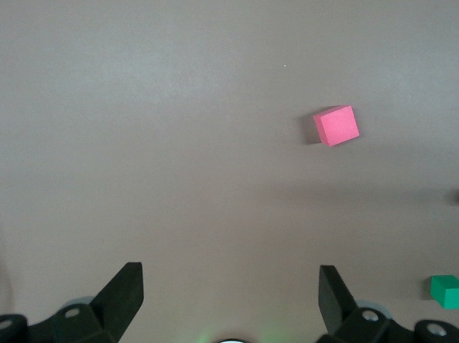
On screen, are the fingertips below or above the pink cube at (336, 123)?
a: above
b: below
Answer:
b
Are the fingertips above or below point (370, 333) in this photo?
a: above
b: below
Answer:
a
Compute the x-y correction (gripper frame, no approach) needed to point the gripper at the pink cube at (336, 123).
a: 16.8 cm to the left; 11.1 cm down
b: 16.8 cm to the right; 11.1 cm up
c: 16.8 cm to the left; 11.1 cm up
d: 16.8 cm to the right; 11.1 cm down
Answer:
b
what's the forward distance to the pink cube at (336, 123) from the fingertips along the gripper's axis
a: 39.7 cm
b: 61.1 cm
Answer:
a
